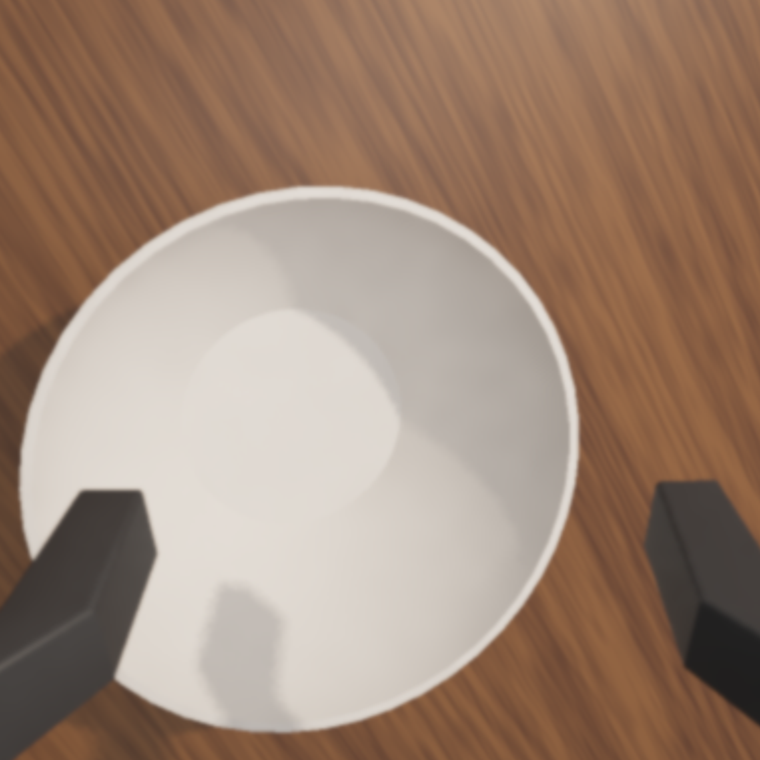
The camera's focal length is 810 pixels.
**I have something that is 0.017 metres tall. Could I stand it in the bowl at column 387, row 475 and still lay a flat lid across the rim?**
Yes.

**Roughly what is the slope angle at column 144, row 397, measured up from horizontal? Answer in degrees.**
50°.

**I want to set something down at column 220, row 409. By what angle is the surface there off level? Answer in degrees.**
0°.

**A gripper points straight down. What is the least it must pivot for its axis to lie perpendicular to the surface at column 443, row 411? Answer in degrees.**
50°.

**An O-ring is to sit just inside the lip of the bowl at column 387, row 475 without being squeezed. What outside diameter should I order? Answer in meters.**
0.085 metres.

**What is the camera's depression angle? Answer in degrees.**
71°.

